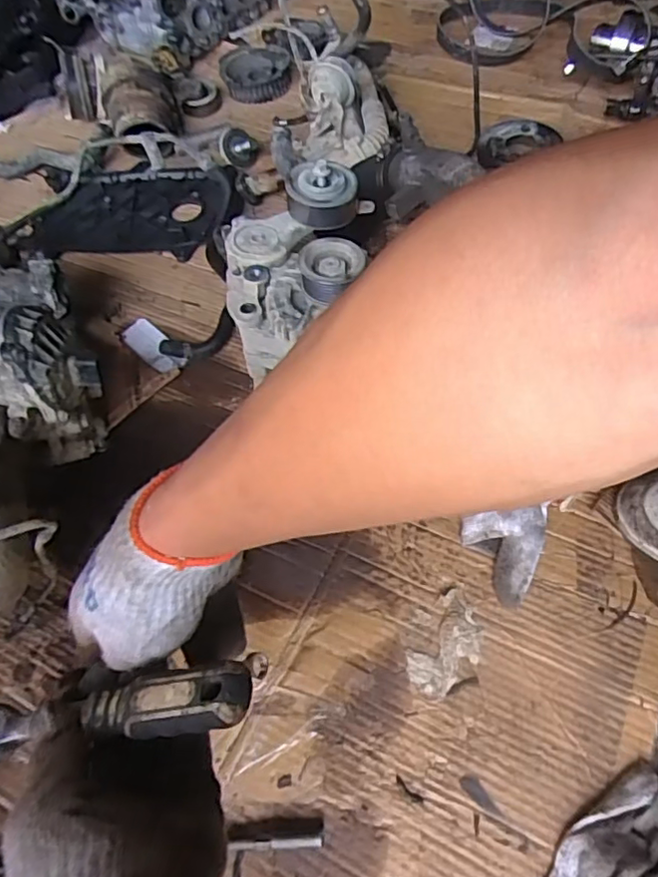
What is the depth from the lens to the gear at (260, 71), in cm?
97.1
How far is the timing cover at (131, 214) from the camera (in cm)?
79.6
